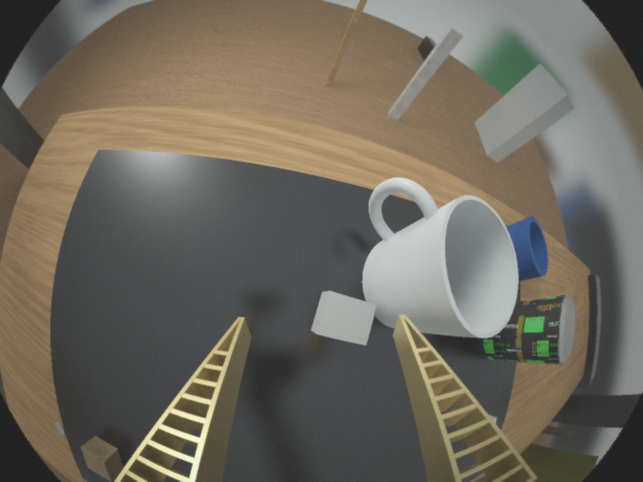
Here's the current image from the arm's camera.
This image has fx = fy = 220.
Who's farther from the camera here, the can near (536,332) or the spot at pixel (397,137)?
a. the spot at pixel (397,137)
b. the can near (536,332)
a. the spot at pixel (397,137)
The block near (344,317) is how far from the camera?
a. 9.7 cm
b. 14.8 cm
b. 14.8 cm
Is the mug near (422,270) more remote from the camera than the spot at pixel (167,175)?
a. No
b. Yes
a. No
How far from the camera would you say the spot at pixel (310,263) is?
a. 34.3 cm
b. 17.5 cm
b. 17.5 cm
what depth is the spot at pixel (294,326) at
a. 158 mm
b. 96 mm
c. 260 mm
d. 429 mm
a. 158 mm
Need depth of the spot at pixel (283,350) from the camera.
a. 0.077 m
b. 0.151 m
b. 0.151 m
